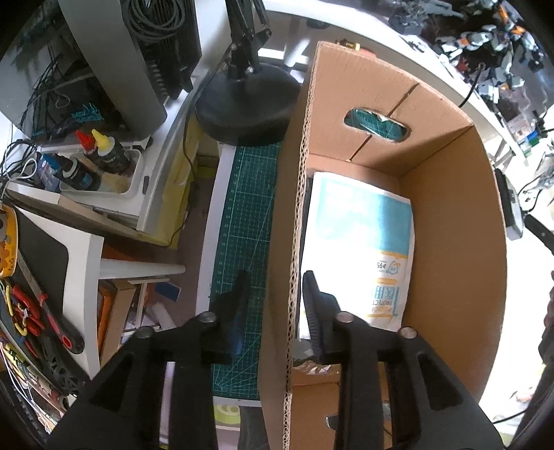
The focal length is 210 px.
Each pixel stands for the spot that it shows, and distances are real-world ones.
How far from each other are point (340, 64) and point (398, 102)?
2.75 inches

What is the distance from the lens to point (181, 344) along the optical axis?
6.3cm

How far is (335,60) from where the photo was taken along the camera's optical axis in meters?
0.119

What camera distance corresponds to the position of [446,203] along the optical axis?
0.620 ft

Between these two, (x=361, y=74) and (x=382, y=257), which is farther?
(x=382, y=257)

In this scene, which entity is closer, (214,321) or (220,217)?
(214,321)

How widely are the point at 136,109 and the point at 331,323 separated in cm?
35.3

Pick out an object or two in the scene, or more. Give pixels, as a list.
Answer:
- brown cardboard box [456, 221]

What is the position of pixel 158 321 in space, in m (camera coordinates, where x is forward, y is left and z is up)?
(0.868, 0.583, -0.458)

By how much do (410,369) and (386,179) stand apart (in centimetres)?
27.8

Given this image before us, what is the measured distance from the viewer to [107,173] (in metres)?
0.270

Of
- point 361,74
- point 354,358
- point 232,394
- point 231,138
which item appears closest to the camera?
point 354,358

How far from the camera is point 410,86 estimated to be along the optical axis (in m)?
0.123

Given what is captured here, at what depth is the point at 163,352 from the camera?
6.1 centimetres

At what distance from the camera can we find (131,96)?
0.672ft

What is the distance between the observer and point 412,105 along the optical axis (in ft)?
0.474

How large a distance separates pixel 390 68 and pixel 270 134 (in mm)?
178

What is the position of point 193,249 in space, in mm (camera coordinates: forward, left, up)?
(973, 395, -99)
